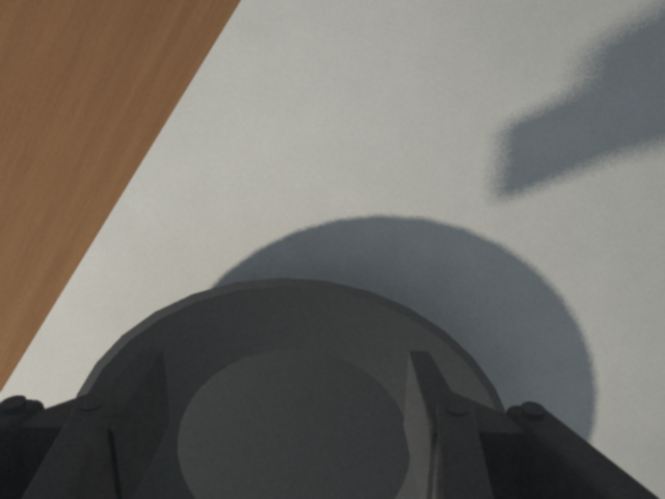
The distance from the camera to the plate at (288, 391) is 8.2 in.
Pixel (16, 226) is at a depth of 7.6 in.
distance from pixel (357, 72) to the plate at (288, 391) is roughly 4.8 in
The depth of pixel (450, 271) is 7.8 in.
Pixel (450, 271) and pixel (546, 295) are 1.5 in apart.
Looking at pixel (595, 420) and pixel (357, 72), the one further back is pixel (595, 420).
